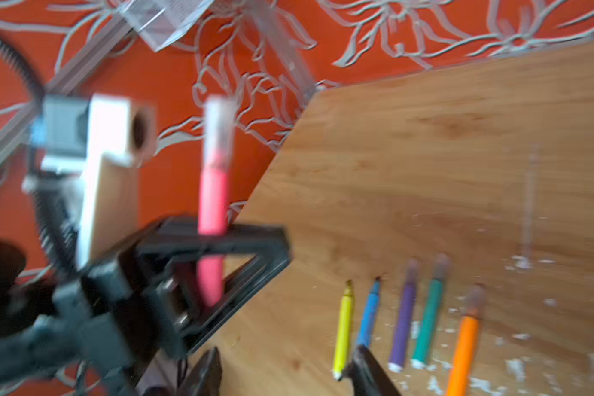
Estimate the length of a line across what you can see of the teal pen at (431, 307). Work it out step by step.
Physical span: about 13.5 cm
Opposite edges: (417, 368), (445, 255)
Apparent span = sqrt((445 - 417)^2 + (368 - 255)^2) = 116 px
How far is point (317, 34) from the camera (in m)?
0.74
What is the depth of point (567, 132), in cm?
37.9
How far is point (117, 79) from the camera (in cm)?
57.0
